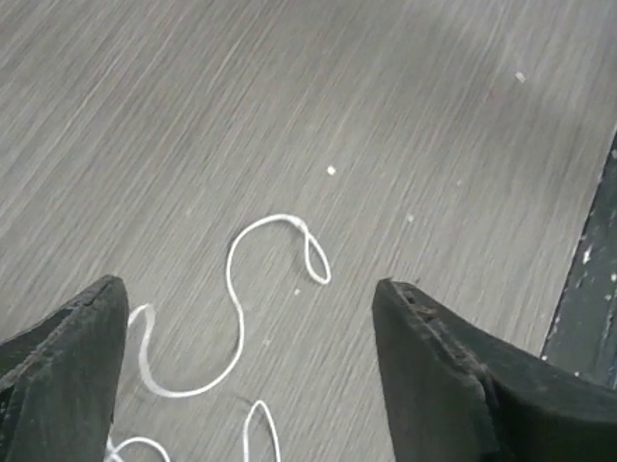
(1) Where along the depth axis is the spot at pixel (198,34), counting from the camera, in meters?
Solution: It's about 0.364 meters away.
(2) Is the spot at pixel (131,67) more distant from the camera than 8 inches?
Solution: yep
